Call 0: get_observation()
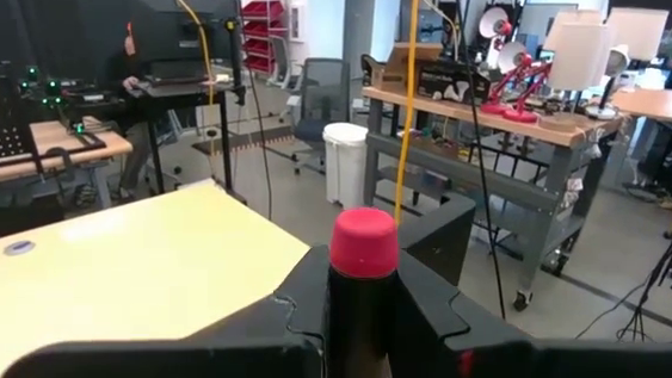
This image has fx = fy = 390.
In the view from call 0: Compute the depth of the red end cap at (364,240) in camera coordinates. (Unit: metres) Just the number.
0.08
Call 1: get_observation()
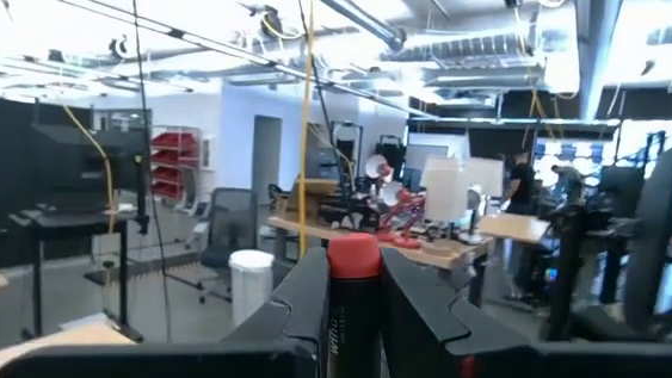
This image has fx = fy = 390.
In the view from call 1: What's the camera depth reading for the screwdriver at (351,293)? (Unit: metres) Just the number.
0.09
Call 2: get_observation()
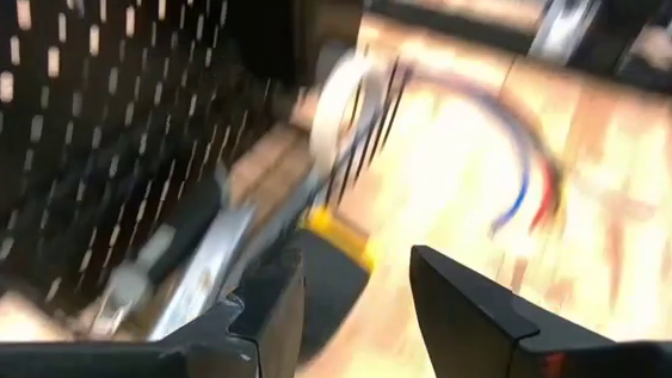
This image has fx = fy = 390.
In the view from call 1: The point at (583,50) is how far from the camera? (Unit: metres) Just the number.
2.86
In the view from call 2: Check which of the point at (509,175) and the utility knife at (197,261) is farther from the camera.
point at (509,175)
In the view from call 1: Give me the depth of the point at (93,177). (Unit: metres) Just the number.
2.28
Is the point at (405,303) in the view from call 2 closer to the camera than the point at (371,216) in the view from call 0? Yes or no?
no
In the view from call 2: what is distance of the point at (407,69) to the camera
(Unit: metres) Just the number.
0.54
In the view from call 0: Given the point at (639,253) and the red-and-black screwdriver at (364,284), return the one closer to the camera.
red-and-black screwdriver at (364,284)
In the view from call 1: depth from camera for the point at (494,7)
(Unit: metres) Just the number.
3.79
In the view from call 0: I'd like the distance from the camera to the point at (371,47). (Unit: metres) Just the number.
5.43
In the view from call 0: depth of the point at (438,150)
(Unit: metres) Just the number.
2.43
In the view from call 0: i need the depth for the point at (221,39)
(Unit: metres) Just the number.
2.37
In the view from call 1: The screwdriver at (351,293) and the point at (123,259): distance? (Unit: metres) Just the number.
2.91
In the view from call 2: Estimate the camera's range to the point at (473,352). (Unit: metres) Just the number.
0.07
